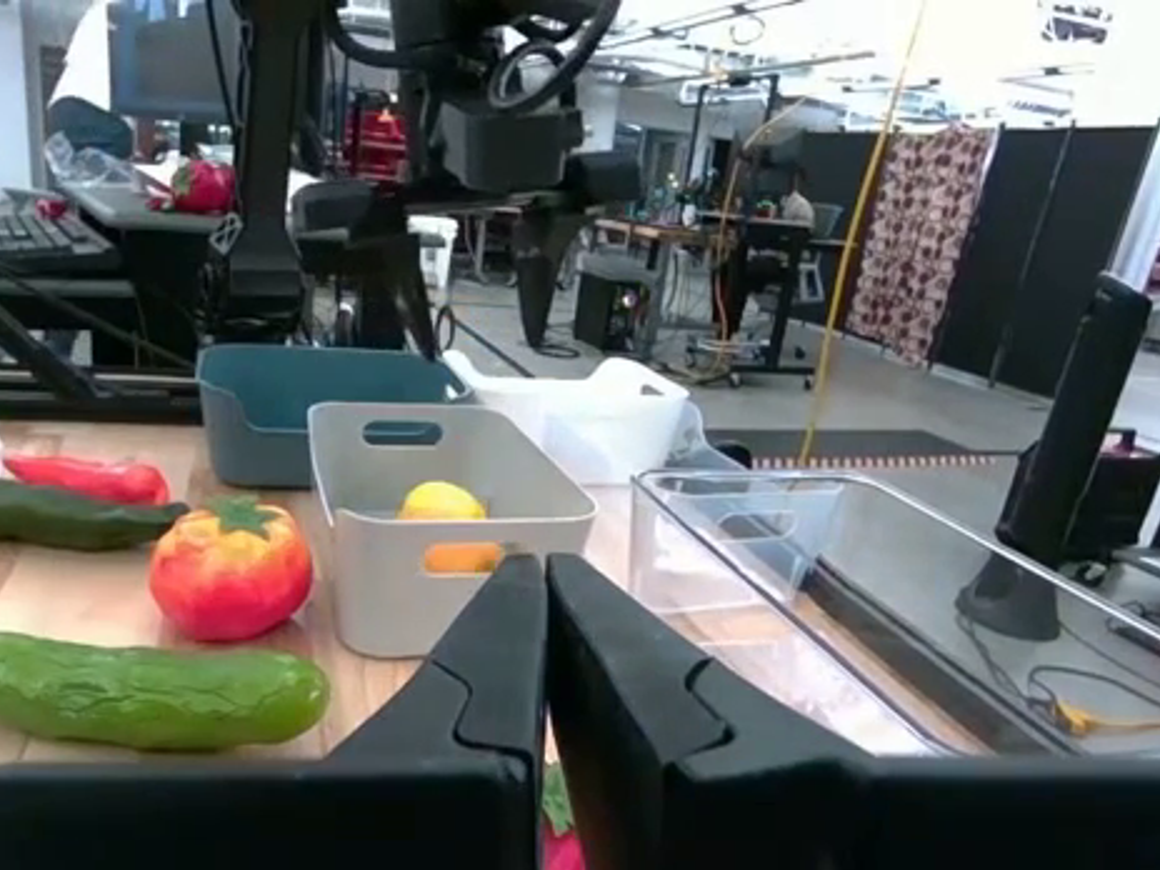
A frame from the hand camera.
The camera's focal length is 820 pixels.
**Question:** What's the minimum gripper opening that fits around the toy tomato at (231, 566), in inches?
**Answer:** 2.9 inches

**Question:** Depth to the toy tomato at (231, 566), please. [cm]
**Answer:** 39.3 centimetres

